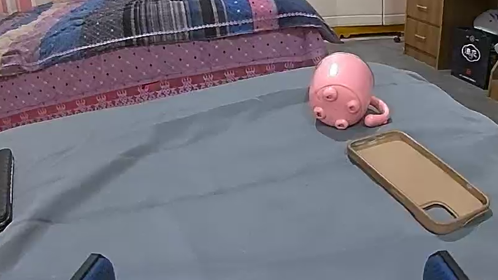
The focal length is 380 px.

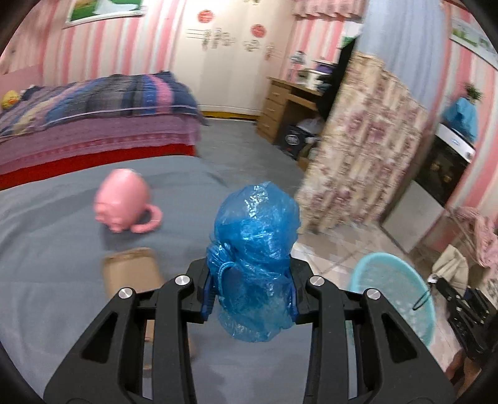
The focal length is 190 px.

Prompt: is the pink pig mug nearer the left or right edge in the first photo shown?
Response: Right.

